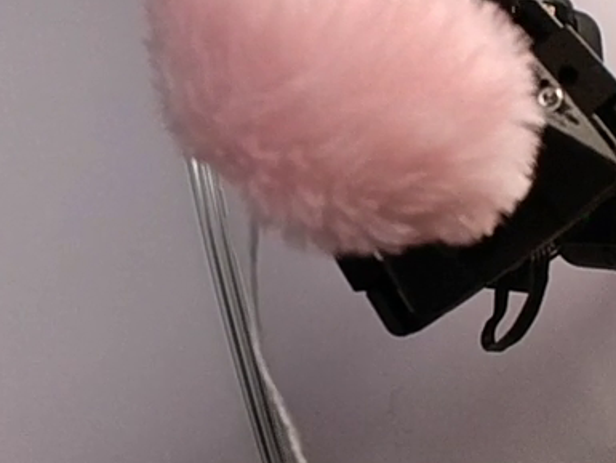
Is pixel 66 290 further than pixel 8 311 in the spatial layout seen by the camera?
Yes

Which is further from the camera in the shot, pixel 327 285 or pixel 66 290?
pixel 327 285

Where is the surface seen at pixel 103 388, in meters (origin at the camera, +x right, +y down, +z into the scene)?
(-0.264, 0.202, 0.641)

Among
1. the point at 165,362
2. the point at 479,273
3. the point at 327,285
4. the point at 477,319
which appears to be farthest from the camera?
the point at 327,285

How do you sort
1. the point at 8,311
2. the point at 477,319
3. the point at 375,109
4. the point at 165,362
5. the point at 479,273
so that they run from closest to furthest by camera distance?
1. the point at 375,109
2. the point at 479,273
3. the point at 8,311
4. the point at 477,319
5. the point at 165,362

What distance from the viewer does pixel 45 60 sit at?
646 mm

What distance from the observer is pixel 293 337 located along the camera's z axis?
84.8cm

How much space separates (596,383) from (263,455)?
1.815 feet

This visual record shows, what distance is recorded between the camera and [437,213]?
0.211 feet

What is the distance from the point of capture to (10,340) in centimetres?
54.3

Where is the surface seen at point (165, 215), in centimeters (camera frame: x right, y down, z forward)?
(-21.7, -2.4, 80.1)

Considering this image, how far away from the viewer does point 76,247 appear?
65.1 centimetres

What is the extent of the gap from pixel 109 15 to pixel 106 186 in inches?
10.98

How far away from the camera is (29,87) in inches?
24.41

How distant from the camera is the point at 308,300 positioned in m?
0.825

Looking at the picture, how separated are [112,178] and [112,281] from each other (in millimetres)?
144

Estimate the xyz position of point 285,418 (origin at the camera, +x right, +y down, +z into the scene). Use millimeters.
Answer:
(-37, 298, 824)

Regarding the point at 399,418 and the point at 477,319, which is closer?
the point at 477,319

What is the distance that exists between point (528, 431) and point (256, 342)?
17.60 inches

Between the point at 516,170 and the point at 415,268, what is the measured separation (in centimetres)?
6.9

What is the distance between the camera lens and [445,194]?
6.2 centimetres

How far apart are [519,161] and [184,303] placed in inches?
30.60

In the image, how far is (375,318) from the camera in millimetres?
772
